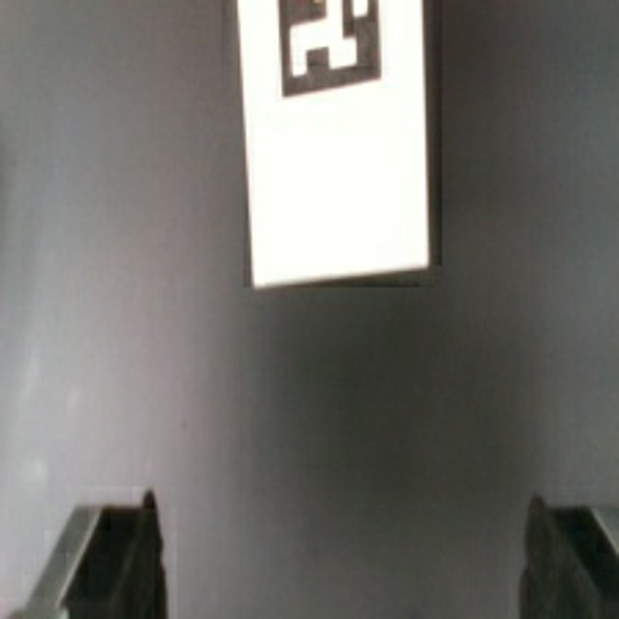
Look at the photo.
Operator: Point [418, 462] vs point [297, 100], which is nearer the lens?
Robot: point [297, 100]
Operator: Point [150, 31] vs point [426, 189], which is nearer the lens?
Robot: point [426, 189]
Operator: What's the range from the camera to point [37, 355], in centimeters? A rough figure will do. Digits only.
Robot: 13
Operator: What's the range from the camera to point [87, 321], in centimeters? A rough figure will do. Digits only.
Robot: 13
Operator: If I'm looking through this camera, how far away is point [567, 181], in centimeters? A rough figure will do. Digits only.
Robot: 11
